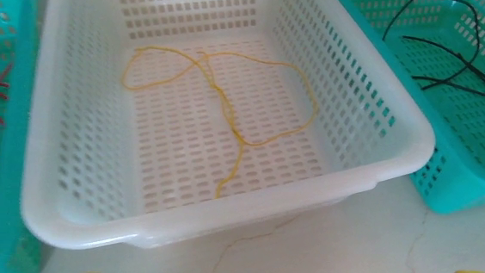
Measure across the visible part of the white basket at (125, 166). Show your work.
Actual size ~ 27.0 cm
Edge pixels: (33, 103), (413, 103)
Size in pixels = 413 - 33 = 380 px
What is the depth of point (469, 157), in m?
0.228
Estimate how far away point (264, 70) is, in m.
0.417
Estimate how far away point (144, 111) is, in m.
0.365
